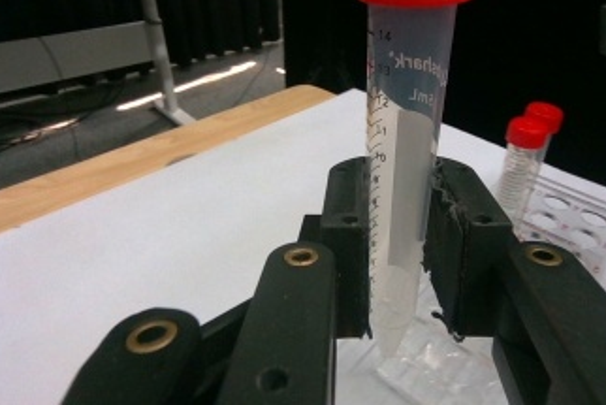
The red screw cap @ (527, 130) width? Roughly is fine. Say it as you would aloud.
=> Two centimetres.
